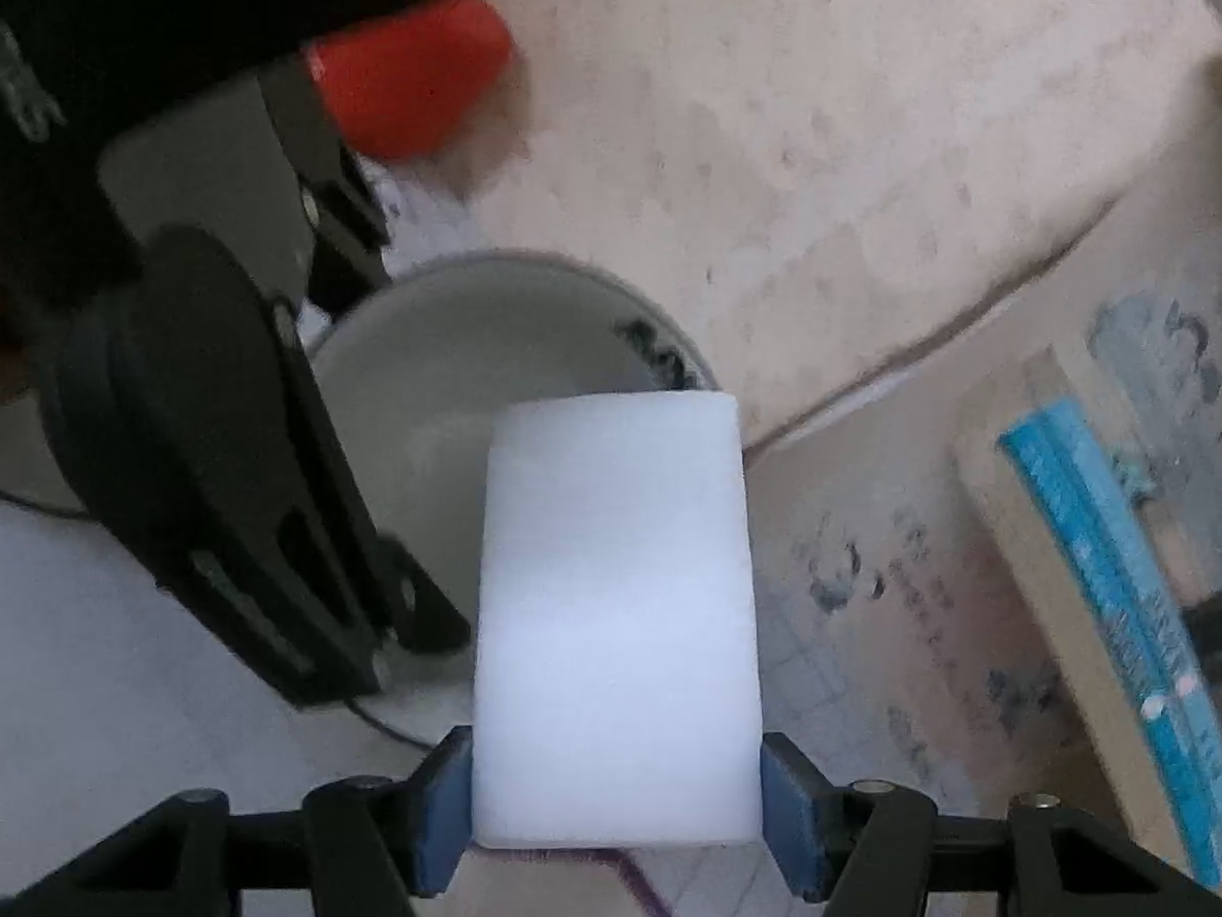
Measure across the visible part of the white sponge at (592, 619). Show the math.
True size ≈ 4.9 cm
Opposite edges: (479, 621), (755, 617)
Apparent size = sqrt((755 - 479)^2 + (621 - 617)^2) = 276 px
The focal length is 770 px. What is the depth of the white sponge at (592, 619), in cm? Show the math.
Distance from the camera = focal length * true size / apparent size = 770 * 4.9 / 276 = 13.7 cm
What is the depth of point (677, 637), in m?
0.132
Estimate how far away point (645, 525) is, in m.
0.139
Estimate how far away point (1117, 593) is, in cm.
13.9
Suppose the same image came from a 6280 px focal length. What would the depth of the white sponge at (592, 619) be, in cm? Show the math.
Distance from the camera = focal length * true size / apparent size = 6280 * 4.9 / 276 = 111.5 cm
